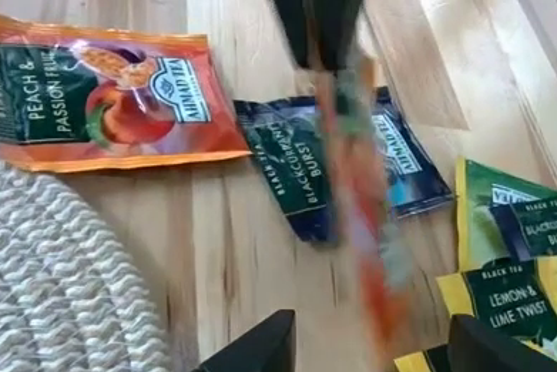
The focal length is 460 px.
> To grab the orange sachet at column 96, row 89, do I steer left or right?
Left.
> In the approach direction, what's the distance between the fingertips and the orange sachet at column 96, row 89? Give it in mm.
69 mm.
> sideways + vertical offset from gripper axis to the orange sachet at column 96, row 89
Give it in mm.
Left 94 mm and up 55 mm.
